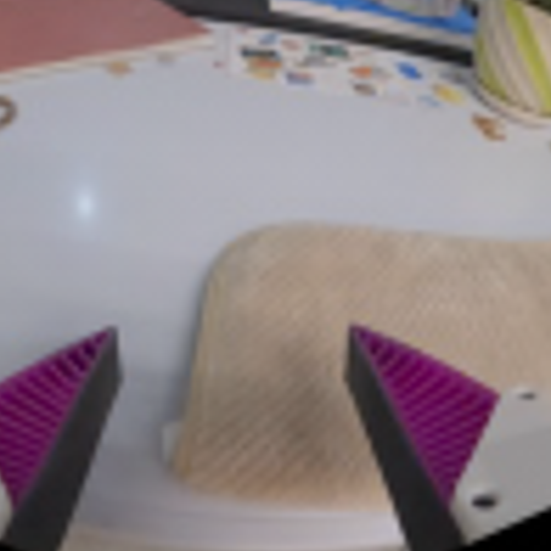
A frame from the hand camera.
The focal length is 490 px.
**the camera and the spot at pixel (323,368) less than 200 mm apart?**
no

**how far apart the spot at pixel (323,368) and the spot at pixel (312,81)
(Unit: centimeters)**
37.5

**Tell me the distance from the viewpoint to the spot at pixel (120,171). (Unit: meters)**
0.347

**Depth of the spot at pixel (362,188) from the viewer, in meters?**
0.394

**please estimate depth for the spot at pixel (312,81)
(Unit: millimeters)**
519

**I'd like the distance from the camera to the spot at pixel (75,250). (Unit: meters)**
0.288

